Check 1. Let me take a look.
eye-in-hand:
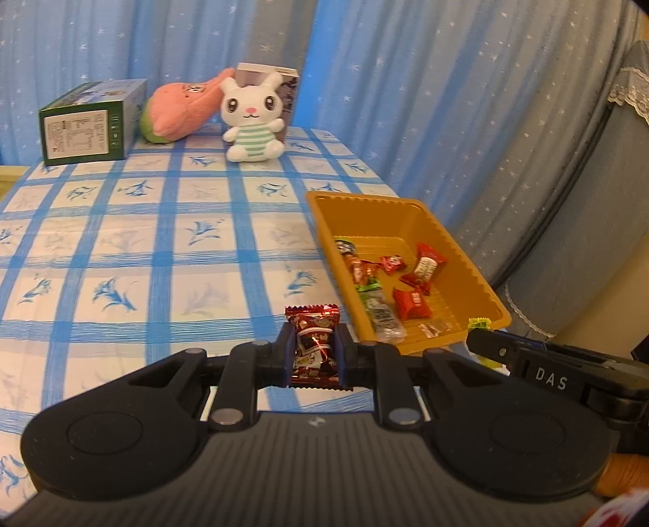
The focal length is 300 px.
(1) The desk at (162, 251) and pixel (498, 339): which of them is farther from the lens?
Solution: the desk at (162, 251)
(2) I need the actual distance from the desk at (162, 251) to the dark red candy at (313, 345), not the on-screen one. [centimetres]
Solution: 31 cm
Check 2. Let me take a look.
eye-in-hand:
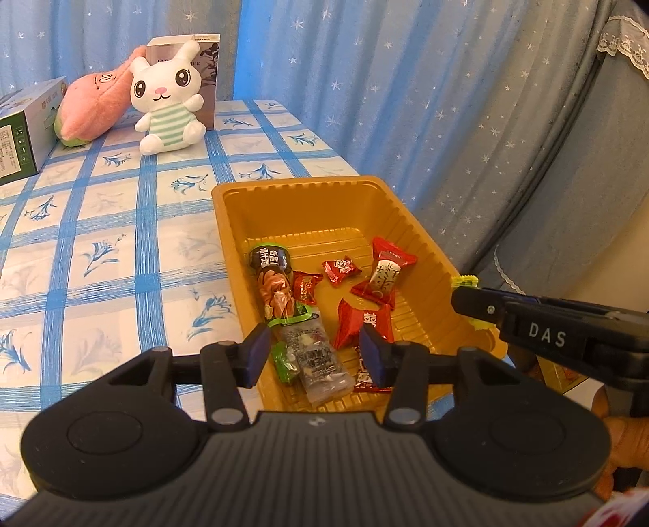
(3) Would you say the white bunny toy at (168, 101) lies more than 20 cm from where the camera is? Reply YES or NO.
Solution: YES
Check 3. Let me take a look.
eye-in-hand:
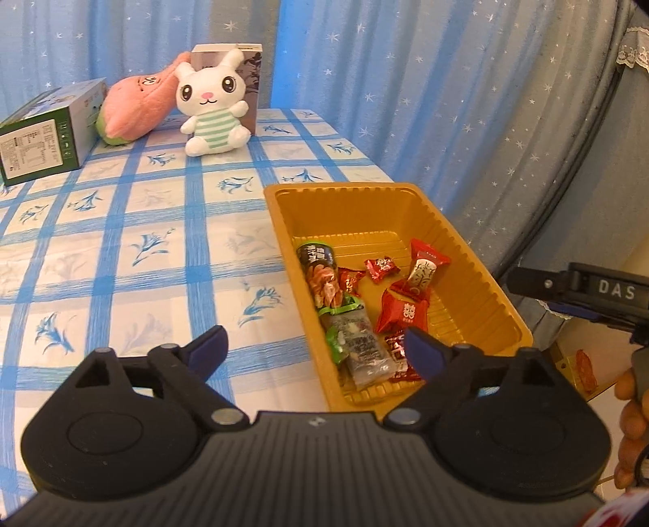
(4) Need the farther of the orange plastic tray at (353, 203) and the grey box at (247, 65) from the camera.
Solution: the grey box
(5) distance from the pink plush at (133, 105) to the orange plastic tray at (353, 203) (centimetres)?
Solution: 45 cm
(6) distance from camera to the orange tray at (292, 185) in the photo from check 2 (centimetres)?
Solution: 34 cm
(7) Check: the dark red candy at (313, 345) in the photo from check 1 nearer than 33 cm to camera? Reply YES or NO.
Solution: YES
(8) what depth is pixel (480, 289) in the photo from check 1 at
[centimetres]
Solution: 37 cm
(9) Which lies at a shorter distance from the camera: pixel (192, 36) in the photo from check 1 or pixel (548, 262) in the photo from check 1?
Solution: pixel (192, 36) in the photo from check 1
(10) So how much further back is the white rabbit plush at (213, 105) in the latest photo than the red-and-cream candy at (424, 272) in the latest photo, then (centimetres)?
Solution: 12 cm
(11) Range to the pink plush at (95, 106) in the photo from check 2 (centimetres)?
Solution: 39 cm
